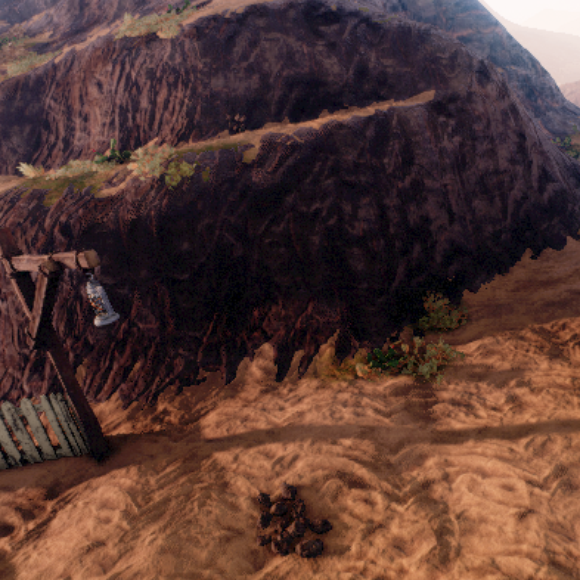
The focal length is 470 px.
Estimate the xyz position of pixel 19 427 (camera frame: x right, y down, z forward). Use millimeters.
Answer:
(-3570, 1856, 6354)

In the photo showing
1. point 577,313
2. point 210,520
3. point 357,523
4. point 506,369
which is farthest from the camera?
point 577,313

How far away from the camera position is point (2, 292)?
349 inches

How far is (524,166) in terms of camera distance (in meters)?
11.7

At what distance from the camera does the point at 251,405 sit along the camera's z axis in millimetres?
6746

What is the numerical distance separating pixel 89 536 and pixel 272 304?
14.3 ft

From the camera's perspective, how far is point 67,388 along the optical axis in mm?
5927

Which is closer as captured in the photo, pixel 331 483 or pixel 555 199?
pixel 331 483

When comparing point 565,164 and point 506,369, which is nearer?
point 506,369

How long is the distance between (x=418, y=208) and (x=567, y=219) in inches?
179

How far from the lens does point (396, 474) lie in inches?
194

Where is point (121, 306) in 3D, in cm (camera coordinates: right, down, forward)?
(-288, 33, 837)

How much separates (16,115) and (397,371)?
13708mm

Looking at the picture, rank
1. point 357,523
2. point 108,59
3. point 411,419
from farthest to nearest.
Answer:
1. point 108,59
2. point 411,419
3. point 357,523

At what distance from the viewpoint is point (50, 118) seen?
1445 cm

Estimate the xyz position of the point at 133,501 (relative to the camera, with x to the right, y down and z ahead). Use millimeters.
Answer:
(-1745, 2386, 5200)

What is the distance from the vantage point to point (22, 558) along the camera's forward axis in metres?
4.75

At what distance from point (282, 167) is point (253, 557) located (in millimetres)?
6953

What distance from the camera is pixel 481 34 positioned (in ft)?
94.6

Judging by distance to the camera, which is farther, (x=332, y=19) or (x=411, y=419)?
(x=332, y=19)

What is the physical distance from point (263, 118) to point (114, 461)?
8567 mm

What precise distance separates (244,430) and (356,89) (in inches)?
371

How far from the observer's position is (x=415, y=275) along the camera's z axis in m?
8.96
